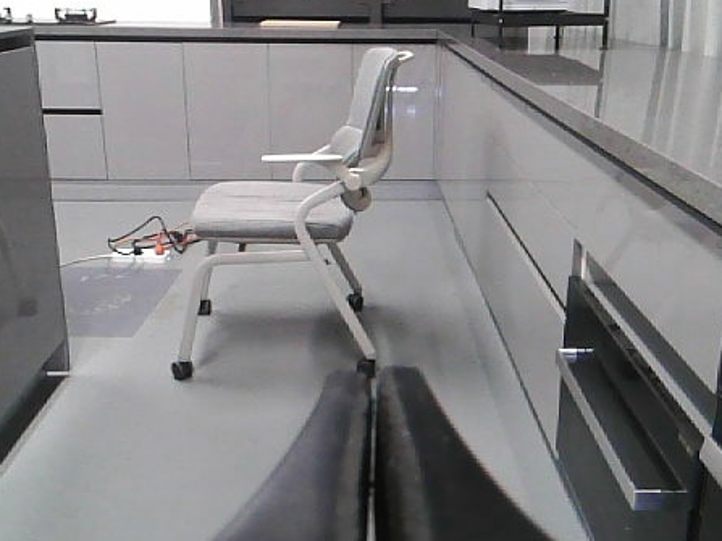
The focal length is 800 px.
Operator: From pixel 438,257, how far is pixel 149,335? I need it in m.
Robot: 1.181m
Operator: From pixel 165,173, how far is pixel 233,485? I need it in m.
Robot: 2.394m
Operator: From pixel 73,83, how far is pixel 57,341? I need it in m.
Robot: 1.949m
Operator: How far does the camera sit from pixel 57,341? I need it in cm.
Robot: 214.7cm
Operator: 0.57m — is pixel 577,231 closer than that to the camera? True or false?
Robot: false
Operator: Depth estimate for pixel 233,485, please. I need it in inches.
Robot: 68.3in
